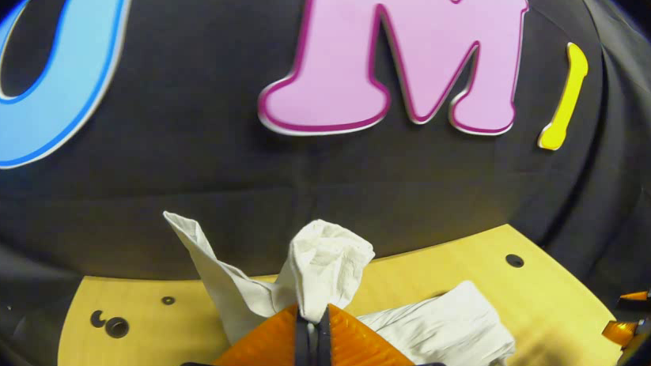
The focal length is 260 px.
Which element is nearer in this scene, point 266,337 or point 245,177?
point 266,337

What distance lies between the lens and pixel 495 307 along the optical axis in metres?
0.34

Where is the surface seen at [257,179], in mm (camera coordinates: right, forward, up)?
(-66, 239, 4)

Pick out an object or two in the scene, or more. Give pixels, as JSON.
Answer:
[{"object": "trousers", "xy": [321, 270]}]

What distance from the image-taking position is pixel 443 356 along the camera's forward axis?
25.3 cm

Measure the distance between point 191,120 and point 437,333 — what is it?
442 millimetres

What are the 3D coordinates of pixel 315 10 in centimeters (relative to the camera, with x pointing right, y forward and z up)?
(-0.6, 14.5, 14.4)

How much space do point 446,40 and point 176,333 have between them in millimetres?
559

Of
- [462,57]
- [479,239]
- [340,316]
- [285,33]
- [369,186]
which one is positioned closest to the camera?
[340,316]

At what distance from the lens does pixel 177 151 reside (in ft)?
0.63

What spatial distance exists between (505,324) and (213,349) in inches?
19.44

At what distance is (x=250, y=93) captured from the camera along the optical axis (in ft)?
0.58

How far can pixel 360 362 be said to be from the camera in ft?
0.23

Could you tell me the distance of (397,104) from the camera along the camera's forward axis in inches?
8.77

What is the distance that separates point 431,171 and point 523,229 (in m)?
0.62

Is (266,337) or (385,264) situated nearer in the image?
(266,337)

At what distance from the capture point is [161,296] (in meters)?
0.34

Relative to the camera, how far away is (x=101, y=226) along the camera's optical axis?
22.3 cm
